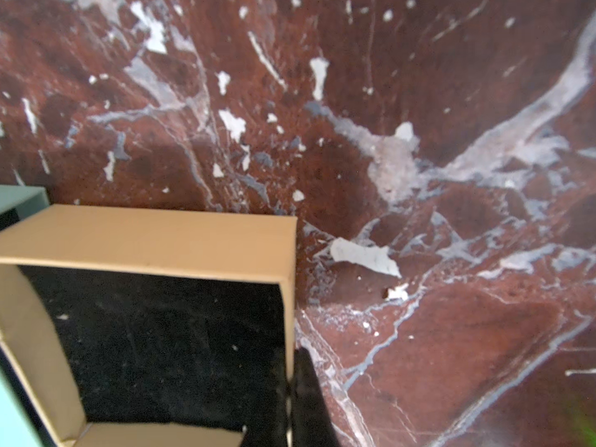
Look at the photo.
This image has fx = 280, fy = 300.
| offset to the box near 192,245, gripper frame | 1.1 inches left, 1.6 inches up and 0.1 inches forward |
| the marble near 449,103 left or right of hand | right |
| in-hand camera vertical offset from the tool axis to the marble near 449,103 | 3.0 inches up |
